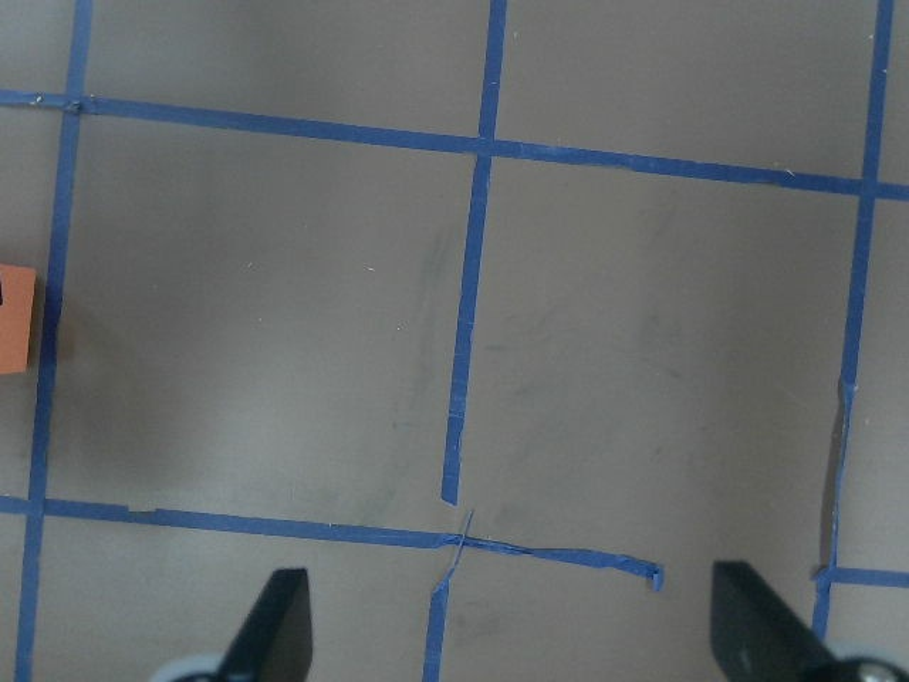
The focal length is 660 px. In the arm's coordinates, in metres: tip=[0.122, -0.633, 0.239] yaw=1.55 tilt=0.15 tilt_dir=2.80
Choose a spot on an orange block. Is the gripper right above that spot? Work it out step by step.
Orange block: at (17, 280)
Where the gripper would land: (463, 453)
Gap right in the picture ≈ -0.253 m
Gap up in the picture ≈ 0.108 m
Picture right, in the arm's axes = (cos(yaw), sin(yaw)) = (cos(1.55), sin(1.55)) = (0.021, 1.000)
Picture up, in the arm's axes = (-sin(yaw), cos(yaw)) = (-1.000, 0.021)
Move = gap right × picture right + gap up × picture up = -0.253 × (0.021, 1.000) + 0.108 × (-1.000, 0.021) = (-0.113, -0.251) m
Goal = tip + move = (0.122, -0.633) + (-0.113, -0.251) = (0.009, -0.884) m
Length of the move = √((-0.113)² + (-0.251)²) = 0.275 m
Lined up (within 0.02 m)? 0.275 ≥ 0.02, so no
